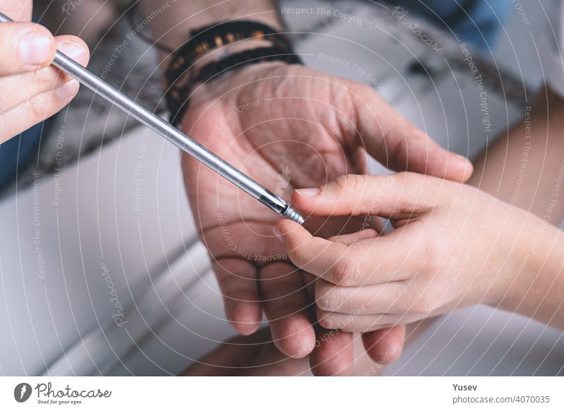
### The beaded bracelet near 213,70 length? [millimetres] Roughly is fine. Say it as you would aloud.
sixty-eight millimetres

